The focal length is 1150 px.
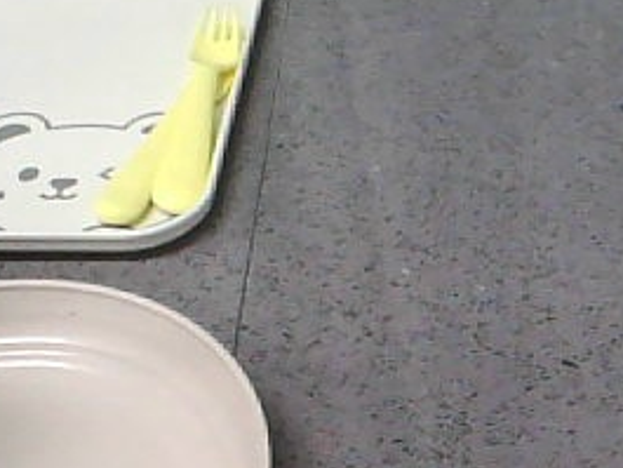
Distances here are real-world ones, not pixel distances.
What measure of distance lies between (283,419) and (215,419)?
0.091 ft

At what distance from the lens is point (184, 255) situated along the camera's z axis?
0.477 meters

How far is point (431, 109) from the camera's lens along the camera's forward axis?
552 mm

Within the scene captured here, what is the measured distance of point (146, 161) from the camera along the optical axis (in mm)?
515

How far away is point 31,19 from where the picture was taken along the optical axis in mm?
645

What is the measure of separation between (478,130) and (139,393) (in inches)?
8.46

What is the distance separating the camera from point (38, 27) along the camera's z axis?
2.098 feet

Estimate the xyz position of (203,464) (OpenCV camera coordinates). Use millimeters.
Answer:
(-35, 75, 374)

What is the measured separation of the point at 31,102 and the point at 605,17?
29.4 centimetres

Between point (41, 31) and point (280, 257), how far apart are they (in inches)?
9.36

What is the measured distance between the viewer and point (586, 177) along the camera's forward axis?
498mm

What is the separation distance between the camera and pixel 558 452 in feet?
1.230

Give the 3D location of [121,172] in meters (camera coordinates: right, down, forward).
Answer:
(-0.082, -0.026, 0.511)

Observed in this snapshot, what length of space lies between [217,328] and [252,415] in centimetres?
8.2

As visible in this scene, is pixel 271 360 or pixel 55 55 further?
pixel 55 55

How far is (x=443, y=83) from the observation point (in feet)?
1.868

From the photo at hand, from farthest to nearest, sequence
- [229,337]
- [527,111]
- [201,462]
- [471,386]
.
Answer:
[527,111], [229,337], [471,386], [201,462]

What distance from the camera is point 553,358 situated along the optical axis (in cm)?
41.1

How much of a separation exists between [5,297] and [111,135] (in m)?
0.138

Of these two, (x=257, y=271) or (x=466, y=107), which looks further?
(x=466, y=107)

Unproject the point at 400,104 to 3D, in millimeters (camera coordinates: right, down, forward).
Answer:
(43, -61, 556)

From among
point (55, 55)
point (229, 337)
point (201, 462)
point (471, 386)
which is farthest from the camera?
point (55, 55)

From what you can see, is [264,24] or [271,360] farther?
[264,24]
